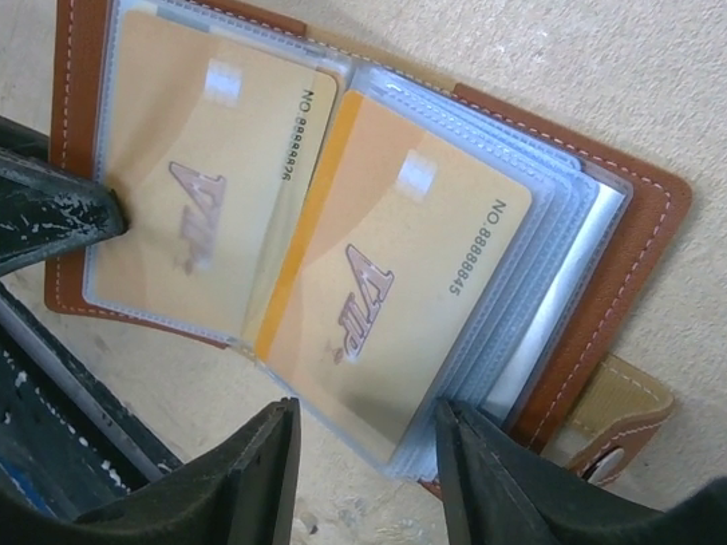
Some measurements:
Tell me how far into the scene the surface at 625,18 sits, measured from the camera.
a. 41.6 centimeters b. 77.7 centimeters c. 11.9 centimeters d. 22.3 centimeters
c
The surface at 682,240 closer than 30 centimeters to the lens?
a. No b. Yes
b
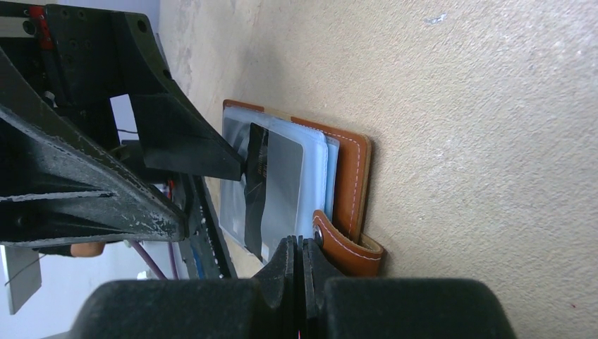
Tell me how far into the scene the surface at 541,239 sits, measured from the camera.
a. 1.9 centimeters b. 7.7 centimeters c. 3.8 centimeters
b
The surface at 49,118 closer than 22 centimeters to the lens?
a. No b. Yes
b
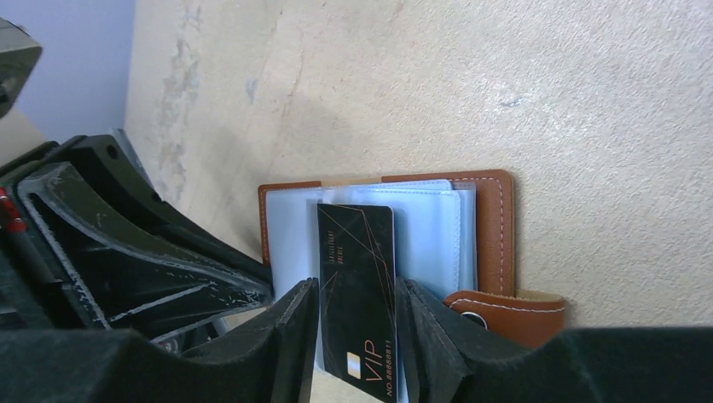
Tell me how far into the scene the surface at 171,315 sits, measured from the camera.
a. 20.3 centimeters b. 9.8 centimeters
a
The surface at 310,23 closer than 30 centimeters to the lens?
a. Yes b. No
a
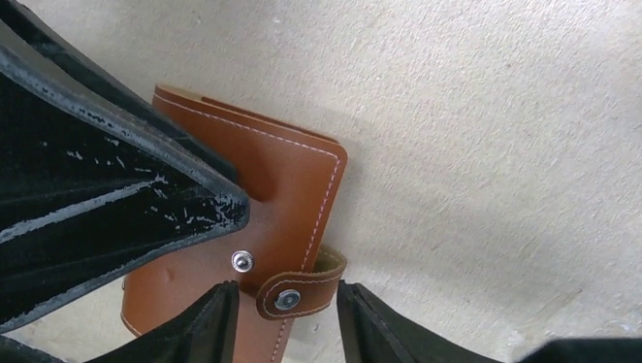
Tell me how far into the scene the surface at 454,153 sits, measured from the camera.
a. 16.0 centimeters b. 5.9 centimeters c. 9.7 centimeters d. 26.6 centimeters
a
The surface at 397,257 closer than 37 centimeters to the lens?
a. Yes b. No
a
